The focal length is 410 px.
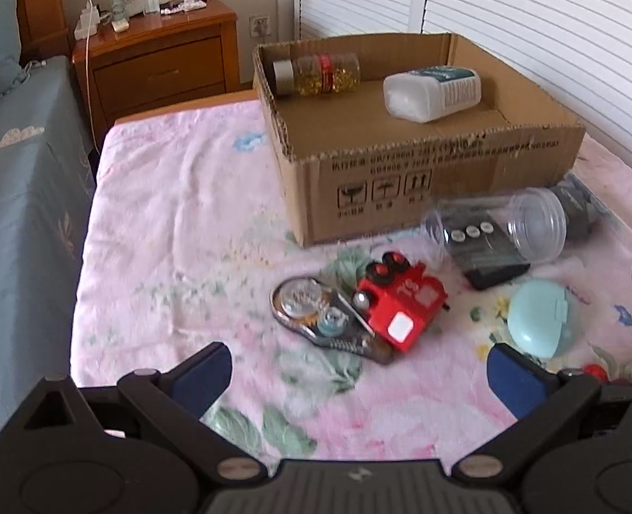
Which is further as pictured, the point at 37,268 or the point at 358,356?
the point at 37,268

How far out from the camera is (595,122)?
51.2 cm

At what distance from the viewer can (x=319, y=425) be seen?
0.211m

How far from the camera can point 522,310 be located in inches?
9.19

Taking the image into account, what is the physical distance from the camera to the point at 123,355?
0.790 ft

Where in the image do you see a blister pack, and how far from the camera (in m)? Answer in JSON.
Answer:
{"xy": [320, 316], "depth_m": 0.248}

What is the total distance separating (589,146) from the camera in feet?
1.298

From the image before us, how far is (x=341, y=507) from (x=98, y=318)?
0.855ft

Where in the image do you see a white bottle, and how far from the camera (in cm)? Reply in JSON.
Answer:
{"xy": [433, 90], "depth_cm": 34.8}

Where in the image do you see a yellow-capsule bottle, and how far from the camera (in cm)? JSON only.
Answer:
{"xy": [318, 74], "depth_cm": 40.6}

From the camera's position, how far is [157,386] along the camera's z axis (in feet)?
0.321

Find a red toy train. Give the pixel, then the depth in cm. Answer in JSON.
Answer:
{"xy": [402, 305], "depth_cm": 21.9}

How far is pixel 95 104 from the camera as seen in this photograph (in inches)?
38.83

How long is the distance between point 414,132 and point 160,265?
10.16 inches

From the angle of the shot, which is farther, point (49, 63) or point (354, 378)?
point (49, 63)

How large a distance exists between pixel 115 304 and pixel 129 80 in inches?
38.31

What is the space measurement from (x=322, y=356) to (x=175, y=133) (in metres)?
0.303

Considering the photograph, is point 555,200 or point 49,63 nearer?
point 555,200

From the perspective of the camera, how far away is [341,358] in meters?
0.239

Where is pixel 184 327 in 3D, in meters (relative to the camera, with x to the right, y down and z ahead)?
(-0.086, 0.045, 0.255)

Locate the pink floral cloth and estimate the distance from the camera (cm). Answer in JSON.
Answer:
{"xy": [171, 237], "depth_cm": 31.1}

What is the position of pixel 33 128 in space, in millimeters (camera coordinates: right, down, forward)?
(-576, -250, 653)

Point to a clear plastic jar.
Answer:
[502, 224]
